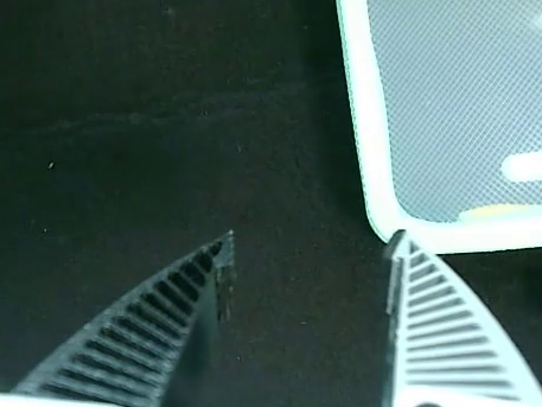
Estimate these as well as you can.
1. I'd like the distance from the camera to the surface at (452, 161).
8.2 in or so.
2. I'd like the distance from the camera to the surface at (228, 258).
5.1 in or so.
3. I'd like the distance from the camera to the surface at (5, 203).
8.9 in or so.
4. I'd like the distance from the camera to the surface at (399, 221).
7.8 in or so.
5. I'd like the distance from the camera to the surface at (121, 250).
8.9 in or so.
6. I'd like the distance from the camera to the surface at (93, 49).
8.4 in or so.
